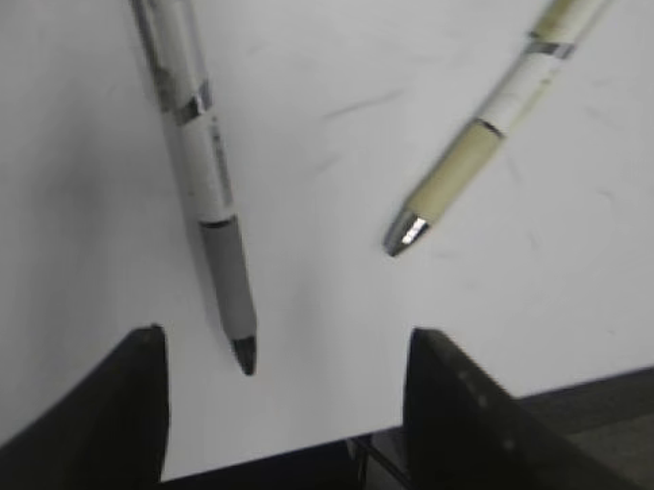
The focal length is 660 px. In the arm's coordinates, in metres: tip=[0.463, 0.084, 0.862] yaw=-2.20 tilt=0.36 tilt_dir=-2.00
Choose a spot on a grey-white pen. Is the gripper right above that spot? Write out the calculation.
Grey-white pen: pixel (192, 142)
Going straight down, the gripper lands at: (178, 225)
Error right in the image ~ 0.005 m
Error up in the image ~ 0.026 m
Image right, in the arm's axes = (cos(yaw), sin(yaw)) = (cos(-2.20), sin(-2.20)) = (-0.589, -0.808)
Image up, in the arm's axes = (-sin(yaw), cos(yaw)) = (0.808, -0.589)
Move = error right * image right + error up * image up = 0.005 * (-0.589, -0.808) + 0.026 * (0.808, -0.589) = (0.018, -0.019) m
Target = tip + move = (0.463, 0.084) + (0.018, -0.019) = (0.481, 0.065) m
Length of the move = sqrt(0.018**2 + (-0.019)**2) = 0.026 m
Lined up (within 0.02 m)? 0.026 >= 0.02, so no
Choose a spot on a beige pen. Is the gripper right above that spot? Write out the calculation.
Beige pen: pixel (508, 95)
Going straight down, the gripper lands at: (178, 225)
Error right in the image ~ 0.118 m
Error up in the image ~ 0.035 m
Image right, in the arm's axes = (cos(yaw), sin(yaw)) = (cos(-2.20), sin(-2.20)) = (-0.589, -0.808)
Image up, in the arm's axes = (-sin(yaw), cos(yaw)) = (0.808, -0.589)
Move = error right * image right + error up * image up = 0.118 * (-0.589, -0.808) + 0.035 * (0.808, -0.589) = (-0.041, -0.116) m
Target = tip + move = (0.463, 0.084) + (-0.041, -0.116) = (0.422, -0.032) m
Length of the move = sqrt((-0.041)**2 + (-0.116)**2) = 0.123 m
Lined up (within 0.02 m)? 0.123 >= 0.02, so no
